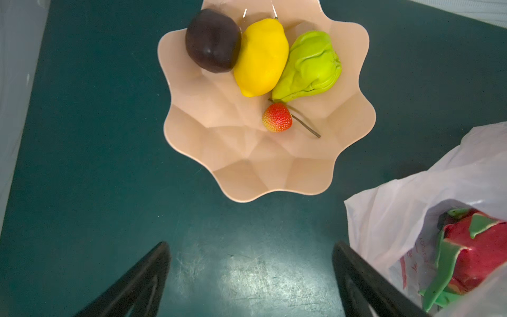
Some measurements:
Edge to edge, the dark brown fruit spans six centimetres.
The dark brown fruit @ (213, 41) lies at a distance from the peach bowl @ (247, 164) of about fourteen centimetres.
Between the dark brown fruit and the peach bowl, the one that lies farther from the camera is the peach bowl.
